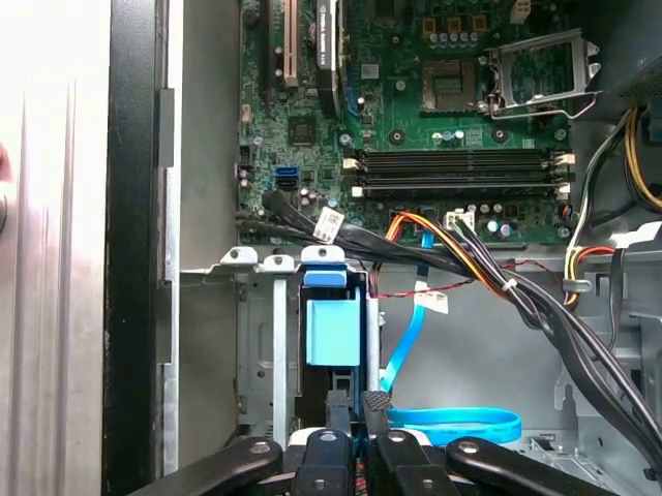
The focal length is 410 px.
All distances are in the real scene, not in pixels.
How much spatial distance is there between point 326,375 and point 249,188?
0.593 feet

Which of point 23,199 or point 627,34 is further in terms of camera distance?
point 23,199

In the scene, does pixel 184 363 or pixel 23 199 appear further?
pixel 23 199

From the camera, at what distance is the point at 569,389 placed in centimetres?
24.9

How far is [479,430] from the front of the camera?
17.1 cm

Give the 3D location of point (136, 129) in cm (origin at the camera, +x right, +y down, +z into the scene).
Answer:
(-7.3, -4.7, 15.5)

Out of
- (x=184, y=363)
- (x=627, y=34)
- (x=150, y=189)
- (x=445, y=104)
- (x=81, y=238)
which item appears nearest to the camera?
(x=150, y=189)

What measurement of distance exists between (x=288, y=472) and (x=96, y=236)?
12.09 inches

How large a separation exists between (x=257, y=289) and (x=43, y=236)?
19.0 cm

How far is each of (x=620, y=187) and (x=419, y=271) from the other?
17.3 centimetres

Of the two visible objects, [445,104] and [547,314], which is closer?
[547,314]

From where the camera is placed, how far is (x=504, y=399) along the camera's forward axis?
30.9cm

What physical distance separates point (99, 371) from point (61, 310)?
6.1 centimetres

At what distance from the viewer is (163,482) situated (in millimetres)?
90

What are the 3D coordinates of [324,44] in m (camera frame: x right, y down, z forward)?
(-0.003, -0.123, 0.241)

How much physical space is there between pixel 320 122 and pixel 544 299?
19.6cm

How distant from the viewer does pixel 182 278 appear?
171 millimetres

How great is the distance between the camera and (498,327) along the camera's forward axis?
1.022 feet

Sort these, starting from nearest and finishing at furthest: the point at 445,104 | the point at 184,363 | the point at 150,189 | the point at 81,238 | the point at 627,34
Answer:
the point at 150,189
the point at 184,363
the point at 627,34
the point at 445,104
the point at 81,238

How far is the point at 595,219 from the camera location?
0.982ft

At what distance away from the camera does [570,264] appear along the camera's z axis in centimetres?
27.5

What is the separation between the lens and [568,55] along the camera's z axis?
0.926ft

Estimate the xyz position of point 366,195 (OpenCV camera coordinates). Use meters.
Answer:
(0.027, -0.041, 0.292)
